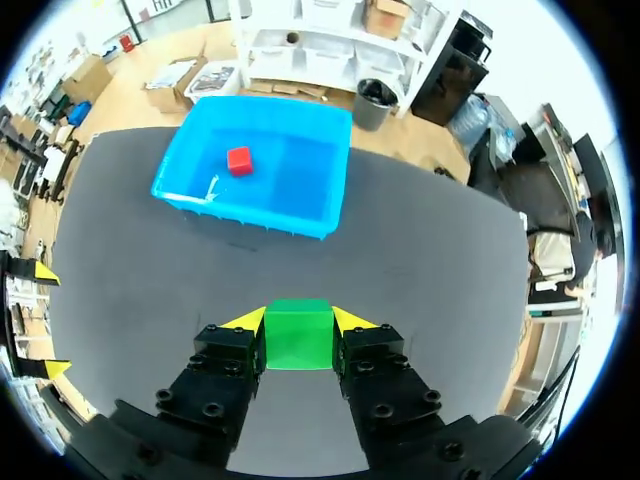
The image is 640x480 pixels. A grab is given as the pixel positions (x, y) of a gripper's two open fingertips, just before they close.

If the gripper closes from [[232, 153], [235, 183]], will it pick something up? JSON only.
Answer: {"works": true}

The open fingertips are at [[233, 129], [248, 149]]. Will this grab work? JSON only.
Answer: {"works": false, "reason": "misses"}

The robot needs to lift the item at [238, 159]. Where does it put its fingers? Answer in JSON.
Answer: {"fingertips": [[225, 169], [260, 162]]}

